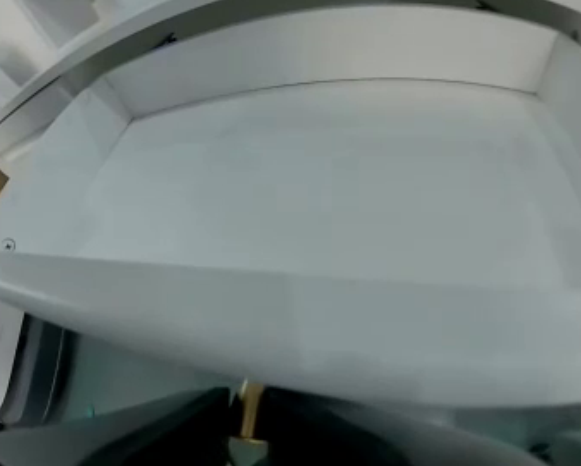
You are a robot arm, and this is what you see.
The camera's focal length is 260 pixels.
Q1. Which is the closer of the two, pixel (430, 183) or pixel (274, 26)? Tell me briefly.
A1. Pixel (430, 183) is in front.

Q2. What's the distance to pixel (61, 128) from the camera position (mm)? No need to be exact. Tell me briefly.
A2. It's 234 mm away.

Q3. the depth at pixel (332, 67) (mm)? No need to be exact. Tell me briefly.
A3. About 265 mm from the camera.

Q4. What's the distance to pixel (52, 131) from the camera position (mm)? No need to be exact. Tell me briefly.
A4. 225 mm or so.

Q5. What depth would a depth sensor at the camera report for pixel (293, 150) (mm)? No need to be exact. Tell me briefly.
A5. It's about 224 mm away.

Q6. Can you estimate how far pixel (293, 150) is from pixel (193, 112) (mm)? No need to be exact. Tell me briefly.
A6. I get 163 mm.

